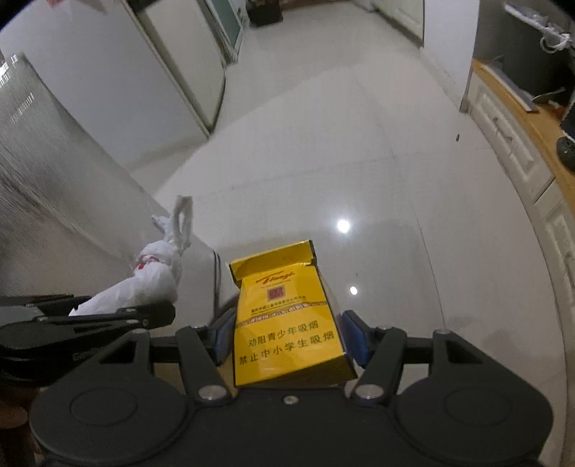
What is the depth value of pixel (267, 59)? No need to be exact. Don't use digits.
one thousand two hundred forty-six millimetres

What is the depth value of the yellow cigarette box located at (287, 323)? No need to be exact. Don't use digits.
one hundred fifteen millimetres

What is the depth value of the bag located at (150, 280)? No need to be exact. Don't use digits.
one hundred ninety-one millimetres

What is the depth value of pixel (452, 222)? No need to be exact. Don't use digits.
six hundred sixty-four millimetres

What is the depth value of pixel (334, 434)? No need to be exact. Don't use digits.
forty-three millimetres

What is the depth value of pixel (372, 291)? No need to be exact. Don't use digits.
six hundred forty-nine millimetres

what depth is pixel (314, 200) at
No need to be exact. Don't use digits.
seven hundred eighty-nine millimetres

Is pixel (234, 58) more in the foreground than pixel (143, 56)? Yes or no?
no

